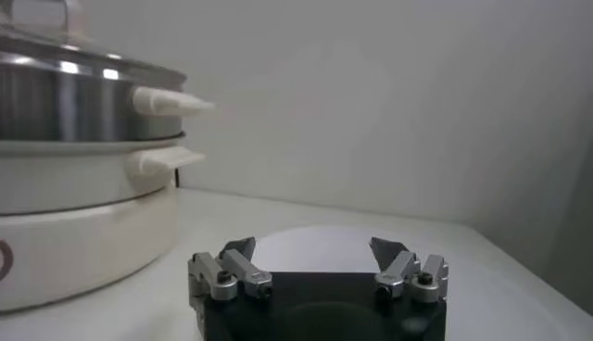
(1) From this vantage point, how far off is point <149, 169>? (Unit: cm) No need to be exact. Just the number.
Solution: 29
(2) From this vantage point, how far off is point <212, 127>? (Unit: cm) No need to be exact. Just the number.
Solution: 63
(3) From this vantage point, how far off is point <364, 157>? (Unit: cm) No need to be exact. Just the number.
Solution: 62
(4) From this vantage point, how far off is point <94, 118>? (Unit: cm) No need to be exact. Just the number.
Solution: 25
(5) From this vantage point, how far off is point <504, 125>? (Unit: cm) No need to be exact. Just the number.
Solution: 59
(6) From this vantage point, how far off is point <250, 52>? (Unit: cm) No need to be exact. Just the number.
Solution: 60
